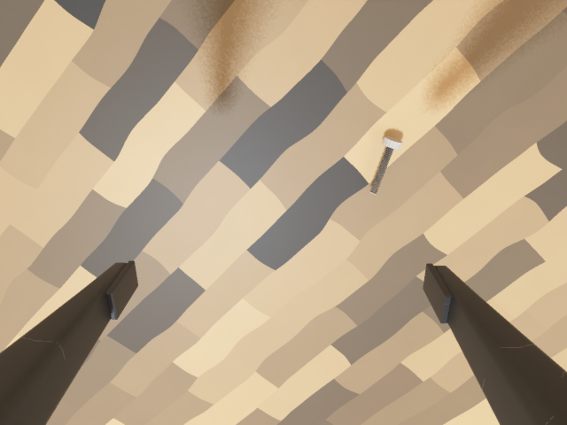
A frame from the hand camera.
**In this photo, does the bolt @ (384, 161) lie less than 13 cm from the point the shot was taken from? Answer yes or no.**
no

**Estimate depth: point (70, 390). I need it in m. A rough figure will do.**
approx. 0.29 m

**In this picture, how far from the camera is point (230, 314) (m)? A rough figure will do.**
approx. 0.26 m

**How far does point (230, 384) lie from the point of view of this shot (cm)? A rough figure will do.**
approx. 29 cm

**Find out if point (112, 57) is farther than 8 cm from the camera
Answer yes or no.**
yes

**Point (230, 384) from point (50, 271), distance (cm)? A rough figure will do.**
approx. 14 cm

